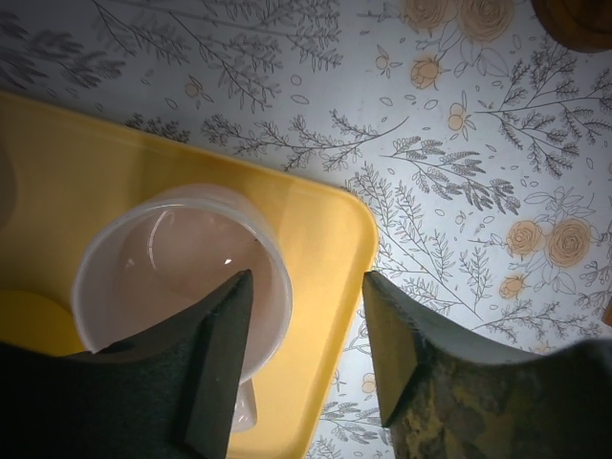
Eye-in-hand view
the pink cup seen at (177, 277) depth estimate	236 mm
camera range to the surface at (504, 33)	241 mm
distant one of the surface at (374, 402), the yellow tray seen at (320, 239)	the surface at (374, 402)
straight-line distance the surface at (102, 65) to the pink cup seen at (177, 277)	129 mm
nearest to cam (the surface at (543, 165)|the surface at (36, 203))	the surface at (36, 203)
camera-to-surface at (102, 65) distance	207 mm
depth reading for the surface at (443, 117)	247 mm
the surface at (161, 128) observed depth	220 mm
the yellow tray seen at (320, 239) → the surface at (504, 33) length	180 mm
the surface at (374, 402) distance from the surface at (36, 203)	267 mm
